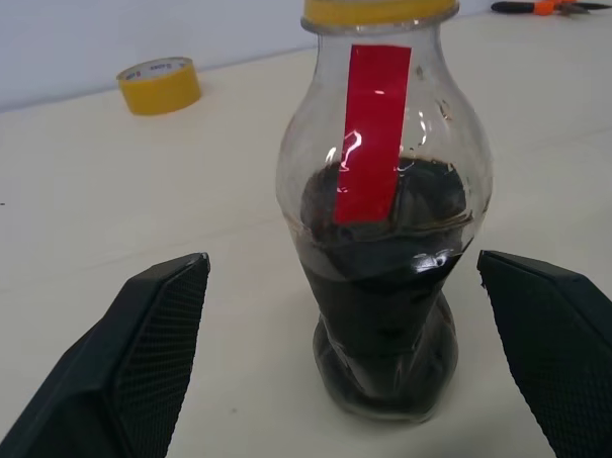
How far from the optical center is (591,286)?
72 mm

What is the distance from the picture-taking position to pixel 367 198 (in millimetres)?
83

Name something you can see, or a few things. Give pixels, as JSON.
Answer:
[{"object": "drink", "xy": [383, 287]}]

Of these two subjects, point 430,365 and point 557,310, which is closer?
point 557,310

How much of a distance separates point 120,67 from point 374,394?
0.53 m

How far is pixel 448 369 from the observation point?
0.436 ft

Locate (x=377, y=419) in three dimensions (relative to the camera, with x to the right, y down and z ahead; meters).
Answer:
(0.026, 0.069, 0.144)

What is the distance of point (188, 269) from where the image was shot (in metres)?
0.09

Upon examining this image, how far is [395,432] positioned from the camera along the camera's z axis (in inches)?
5.53

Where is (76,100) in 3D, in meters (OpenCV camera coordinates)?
(-0.289, -0.162, 0.503)

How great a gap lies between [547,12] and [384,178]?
0.65m

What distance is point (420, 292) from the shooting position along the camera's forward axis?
91 mm

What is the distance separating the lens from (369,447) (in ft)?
0.45

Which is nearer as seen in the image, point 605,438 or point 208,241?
point 605,438

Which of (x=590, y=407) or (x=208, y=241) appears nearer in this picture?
(x=590, y=407)

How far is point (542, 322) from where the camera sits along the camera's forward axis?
0.248ft

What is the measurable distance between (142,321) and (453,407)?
0.12 m

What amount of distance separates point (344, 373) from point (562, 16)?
2.115 feet
